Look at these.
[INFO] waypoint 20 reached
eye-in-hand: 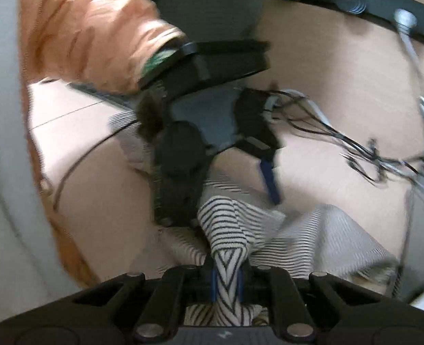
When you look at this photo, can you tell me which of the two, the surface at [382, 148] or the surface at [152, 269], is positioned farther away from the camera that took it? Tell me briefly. The surface at [382, 148], by depth.
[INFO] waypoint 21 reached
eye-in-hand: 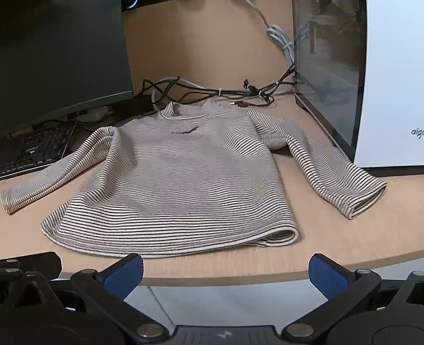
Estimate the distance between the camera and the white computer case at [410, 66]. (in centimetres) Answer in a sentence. It's 21.1 centimetres away.
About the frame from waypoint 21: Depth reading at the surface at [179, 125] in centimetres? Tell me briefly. 49.3 centimetres or so.
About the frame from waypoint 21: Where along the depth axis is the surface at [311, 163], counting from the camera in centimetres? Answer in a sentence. The depth is 30.1 centimetres.
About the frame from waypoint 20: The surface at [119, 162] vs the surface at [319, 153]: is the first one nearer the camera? yes
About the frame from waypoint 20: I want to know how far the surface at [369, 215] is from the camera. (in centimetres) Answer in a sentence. The surface at [369, 215] sits about 34.3 centimetres away.
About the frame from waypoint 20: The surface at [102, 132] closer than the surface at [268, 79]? yes
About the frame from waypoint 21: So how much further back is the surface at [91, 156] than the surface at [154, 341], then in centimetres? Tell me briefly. Just about 37.2 centimetres.
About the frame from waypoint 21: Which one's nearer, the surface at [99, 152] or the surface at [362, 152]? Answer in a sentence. The surface at [362, 152] is in front.
